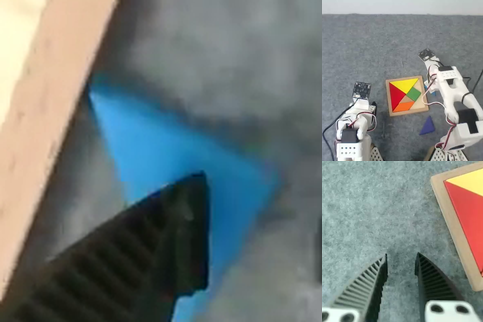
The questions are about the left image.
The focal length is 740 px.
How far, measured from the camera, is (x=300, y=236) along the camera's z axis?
131mm

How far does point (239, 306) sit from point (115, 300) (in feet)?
0.144

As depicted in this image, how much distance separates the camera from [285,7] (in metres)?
0.114

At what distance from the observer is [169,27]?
4.60 inches

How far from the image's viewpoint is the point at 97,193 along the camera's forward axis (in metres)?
0.130

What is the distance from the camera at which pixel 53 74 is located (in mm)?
114

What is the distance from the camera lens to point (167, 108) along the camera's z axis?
12.3 cm

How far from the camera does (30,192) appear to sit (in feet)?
0.397

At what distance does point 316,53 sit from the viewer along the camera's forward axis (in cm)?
11.7

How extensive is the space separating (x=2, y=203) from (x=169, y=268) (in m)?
0.030

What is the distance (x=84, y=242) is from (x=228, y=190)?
1.06 inches

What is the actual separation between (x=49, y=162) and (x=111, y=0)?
28 mm

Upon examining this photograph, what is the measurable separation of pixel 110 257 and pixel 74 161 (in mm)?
27

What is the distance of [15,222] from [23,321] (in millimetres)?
31

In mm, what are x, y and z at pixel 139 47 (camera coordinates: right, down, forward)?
(-4, -18, 119)

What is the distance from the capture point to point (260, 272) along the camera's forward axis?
13.4 cm

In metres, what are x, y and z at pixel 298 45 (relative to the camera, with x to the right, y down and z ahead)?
(0.022, -0.018, 0.117)

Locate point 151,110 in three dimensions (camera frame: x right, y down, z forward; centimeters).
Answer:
(-0.2, -0.8, 12.2)

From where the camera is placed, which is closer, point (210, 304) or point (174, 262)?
point (174, 262)
